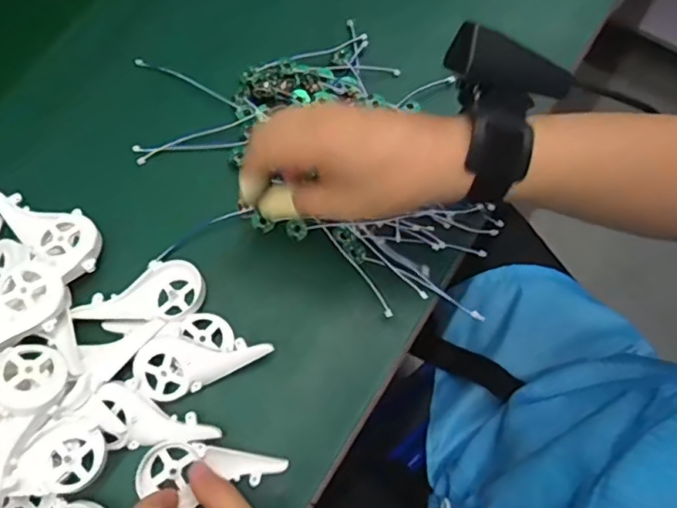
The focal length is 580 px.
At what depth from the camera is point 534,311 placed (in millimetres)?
619

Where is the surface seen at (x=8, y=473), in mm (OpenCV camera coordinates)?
(-204, 136, 356)

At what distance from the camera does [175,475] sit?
0.385 meters

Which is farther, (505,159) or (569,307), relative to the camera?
(569,307)

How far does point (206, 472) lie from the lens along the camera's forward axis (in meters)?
0.381

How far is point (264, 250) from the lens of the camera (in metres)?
0.441

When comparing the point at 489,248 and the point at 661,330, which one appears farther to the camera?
the point at 661,330

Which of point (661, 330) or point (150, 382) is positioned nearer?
point (150, 382)

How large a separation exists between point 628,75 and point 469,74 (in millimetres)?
1250

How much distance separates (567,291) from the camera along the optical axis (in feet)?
2.069

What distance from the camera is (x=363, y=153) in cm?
32.3

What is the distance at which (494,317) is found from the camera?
24.77 inches

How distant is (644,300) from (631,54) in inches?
30.66

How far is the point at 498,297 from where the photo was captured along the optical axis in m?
0.633

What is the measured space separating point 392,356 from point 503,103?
0.624 feet

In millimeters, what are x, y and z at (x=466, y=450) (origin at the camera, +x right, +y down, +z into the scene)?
(106, 163, 489)

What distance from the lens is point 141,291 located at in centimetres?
42.6

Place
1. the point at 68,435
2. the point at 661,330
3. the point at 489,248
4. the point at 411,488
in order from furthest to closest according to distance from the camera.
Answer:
1. the point at 661,330
2. the point at 489,248
3. the point at 411,488
4. the point at 68,435

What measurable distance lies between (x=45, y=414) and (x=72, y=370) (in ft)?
0.101

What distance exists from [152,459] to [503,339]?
1.244 feet

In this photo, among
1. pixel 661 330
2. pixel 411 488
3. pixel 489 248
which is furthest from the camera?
pixel 661 330

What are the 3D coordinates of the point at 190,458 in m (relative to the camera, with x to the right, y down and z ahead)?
(-0.101, 0.138, 0.393)

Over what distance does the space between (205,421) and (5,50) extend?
0.395 meters
